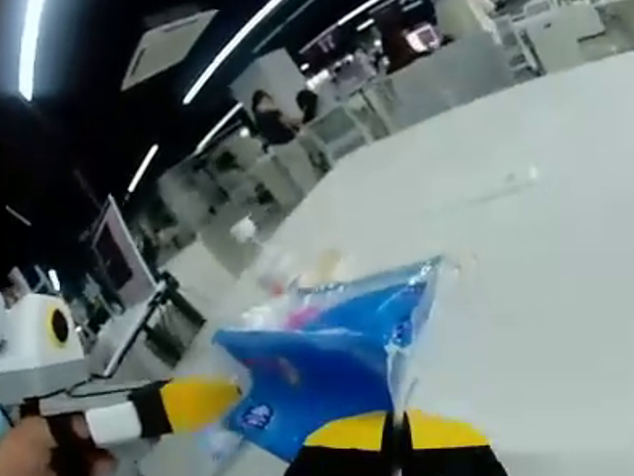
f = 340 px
Input: In three-dimensional space, how far apart are point <289, 168> and point <392, 141>, in meters?
Output: 3.081 m.
Input: At what distance from the camera does point <392, 141> appear, in meters?
Output: 1.065 m.
Input: Which is the closer of the two, point <239, 96> or point <289, 168>?
Output: Point <289, 168>.
Input: Compute the depth of point <621, 23> in camera coordinates. Report lengths in meters.
Output: 1.799 m.
Input: I'm checking: point <557, 404> further than 0.3 m from the camera?
Output: No.
Input: Check: point <568, 239> nearer than 0.2 m to camera?
Output: No.
Input: In three-dimensional space, how far apart are point <370, 191> and point <557, 404>, in meters?
Output: 0.660 m.
